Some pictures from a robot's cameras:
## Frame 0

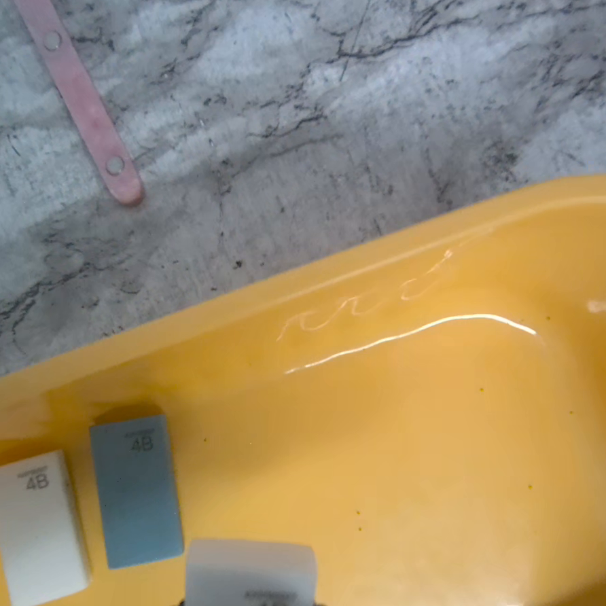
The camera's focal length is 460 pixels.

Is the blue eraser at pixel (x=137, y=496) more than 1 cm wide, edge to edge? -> yes
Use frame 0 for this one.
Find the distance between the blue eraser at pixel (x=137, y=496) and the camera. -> roughly 14.6 cm
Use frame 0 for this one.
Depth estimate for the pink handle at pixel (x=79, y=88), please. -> roughly 15.0 cm
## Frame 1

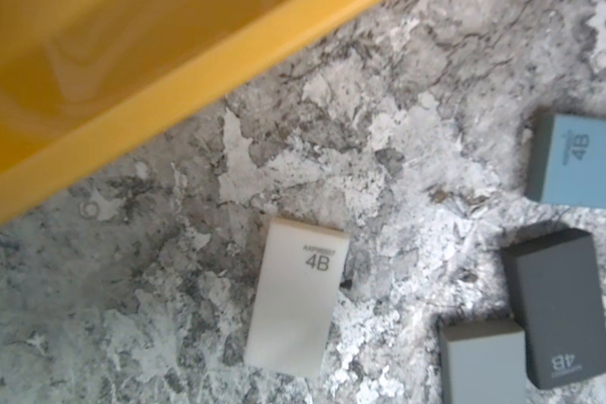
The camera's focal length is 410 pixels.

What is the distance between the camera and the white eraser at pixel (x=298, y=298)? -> roughly 12.3 cm
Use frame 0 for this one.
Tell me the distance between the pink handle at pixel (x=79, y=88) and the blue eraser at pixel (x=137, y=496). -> roughly 12.6 cm
